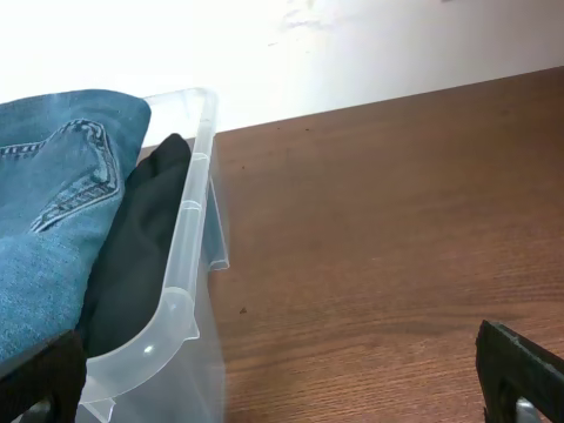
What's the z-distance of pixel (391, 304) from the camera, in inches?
around 11.2 in
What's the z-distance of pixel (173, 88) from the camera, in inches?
around 21.8 in
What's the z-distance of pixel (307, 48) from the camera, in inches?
around 21.7 in
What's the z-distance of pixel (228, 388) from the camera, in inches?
around 9.7 in
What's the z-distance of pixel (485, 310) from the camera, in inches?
around 10.6 in
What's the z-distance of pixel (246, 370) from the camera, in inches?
around 10.0 in
